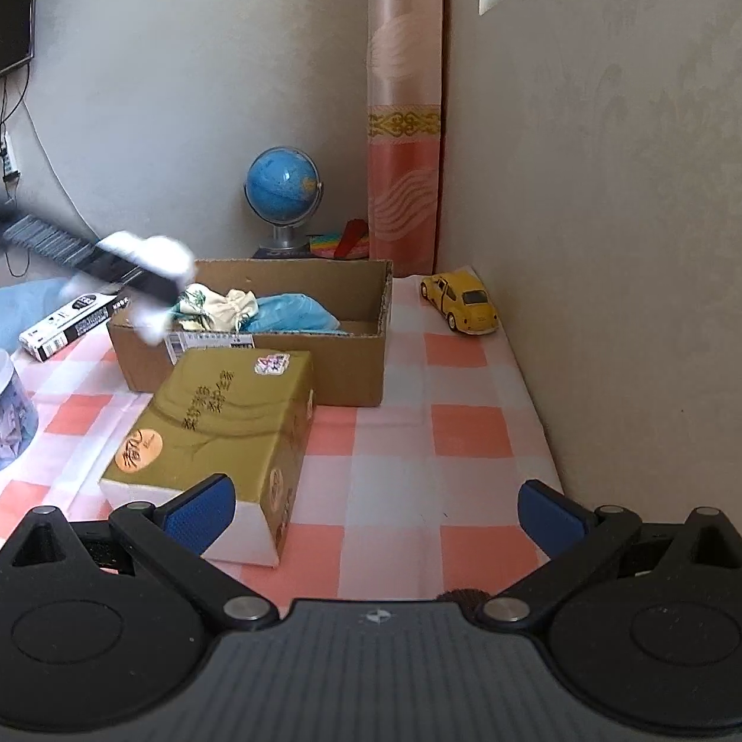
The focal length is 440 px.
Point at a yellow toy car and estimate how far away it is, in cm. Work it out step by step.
Position in the image: (457, 294)
Endpoints: (444, 316), (481, 283)
Size in the image = sqrt((481 - 444)^2 + (316 - 283)^2) = 50 px
True size: about 5.1 cm
Depth = focal length * true size / size in the image = 440 * 5.1 / 50 = 44.9 cm
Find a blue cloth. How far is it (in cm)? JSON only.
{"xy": [7, 311], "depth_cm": 69.3}
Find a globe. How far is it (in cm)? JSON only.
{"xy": [282, 185], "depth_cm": 103.4}
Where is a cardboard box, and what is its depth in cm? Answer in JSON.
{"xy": [352, 289], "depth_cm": 41.7}
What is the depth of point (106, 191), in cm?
118.4
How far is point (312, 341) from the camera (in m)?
0.300
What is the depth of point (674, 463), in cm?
16.1
